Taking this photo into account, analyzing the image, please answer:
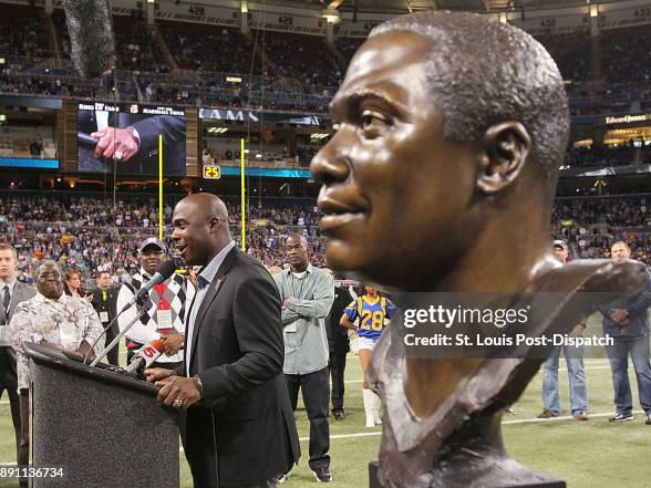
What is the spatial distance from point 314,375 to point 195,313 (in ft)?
8.50

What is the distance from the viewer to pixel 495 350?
1.05 meters

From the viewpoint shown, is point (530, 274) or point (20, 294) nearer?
point (530, 274)

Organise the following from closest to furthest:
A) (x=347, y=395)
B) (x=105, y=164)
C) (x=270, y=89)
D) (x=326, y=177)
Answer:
(x=326, y=177), (x=347, y=395), (x=105, y=164), (x=270, y=89)

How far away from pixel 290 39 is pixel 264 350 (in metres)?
32.9

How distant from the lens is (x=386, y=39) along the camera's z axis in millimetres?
1062

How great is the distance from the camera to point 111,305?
354 inches

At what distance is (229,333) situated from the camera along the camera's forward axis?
2775mm

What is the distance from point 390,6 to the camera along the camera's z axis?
103 feet

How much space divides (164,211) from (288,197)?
5.31 m

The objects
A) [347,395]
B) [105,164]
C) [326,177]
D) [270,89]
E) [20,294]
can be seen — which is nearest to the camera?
[326,177]

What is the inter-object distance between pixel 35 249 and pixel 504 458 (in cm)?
2488

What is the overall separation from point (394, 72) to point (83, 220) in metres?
27.6

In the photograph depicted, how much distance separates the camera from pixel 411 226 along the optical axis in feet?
3.23

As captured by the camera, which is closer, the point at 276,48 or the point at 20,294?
the point at 20,294

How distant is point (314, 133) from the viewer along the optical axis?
33.8 m

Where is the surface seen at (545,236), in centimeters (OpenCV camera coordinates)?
(30, -1, 108)

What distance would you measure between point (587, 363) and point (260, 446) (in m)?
8.49

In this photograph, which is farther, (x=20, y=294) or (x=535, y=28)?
(x=535, y=28)

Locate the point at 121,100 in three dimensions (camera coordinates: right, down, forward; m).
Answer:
(-6.95, -4.90, 27.01)

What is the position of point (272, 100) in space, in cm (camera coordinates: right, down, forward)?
(-200, -548, 3018)

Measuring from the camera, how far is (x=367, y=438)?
20.6ft

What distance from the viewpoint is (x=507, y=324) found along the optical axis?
1.05 metres
